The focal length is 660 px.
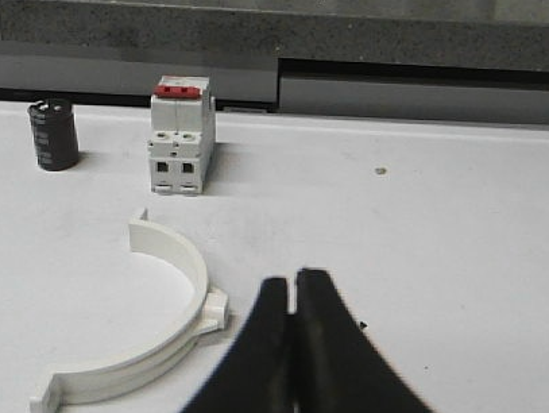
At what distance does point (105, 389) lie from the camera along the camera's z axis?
0.328m

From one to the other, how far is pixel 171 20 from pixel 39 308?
0.855 feet

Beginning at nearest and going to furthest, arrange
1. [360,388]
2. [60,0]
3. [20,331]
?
1. [360,388]
2. [20,331]
3. [60,0]

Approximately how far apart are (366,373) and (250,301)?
1.013 feet

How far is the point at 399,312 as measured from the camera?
1.254 feet

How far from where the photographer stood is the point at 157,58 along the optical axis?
0.563 meters

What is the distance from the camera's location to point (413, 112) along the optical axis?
58.5 centimetres

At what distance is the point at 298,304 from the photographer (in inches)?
4.05

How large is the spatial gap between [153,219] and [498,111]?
0.320 meters

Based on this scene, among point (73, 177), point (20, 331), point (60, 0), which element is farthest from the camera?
point (60, 0)

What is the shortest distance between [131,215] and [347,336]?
1.248 feet

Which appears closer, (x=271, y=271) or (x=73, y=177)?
(x=271, y=271)

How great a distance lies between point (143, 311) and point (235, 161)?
0.172 meters

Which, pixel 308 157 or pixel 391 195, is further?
pixel 308 157

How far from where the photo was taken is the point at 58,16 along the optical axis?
53.9 centimetres

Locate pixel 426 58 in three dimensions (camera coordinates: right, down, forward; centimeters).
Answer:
(12.5, -12.1, 53.4)

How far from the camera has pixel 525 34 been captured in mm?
516

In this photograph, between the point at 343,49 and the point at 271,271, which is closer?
the point at 271,271

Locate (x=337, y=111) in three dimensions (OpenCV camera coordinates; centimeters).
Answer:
(5.7, -8.5, 59.0)

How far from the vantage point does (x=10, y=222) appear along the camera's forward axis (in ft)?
1.473

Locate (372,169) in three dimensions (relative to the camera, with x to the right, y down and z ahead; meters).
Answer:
(0.077, -0.029, 0.514)

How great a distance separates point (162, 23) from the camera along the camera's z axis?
535 millimetres

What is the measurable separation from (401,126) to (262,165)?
140mm
